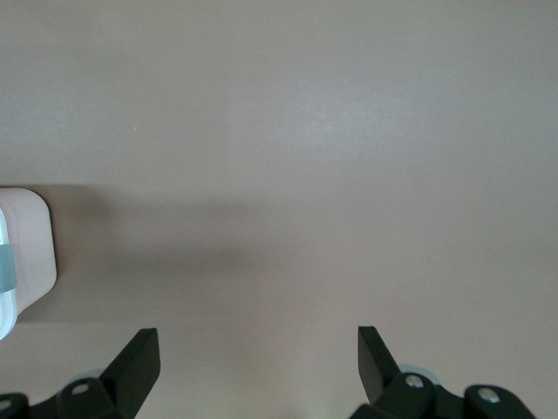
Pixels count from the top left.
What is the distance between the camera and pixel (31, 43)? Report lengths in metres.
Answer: 0.541 m
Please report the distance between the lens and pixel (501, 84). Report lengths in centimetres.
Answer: 54.4 cm
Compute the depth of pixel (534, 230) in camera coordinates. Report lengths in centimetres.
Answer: 58.6 cm
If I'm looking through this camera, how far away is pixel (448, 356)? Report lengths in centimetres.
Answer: 63.1 cm
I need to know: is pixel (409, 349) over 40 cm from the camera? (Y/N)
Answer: Y
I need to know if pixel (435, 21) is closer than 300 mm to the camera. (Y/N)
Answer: N
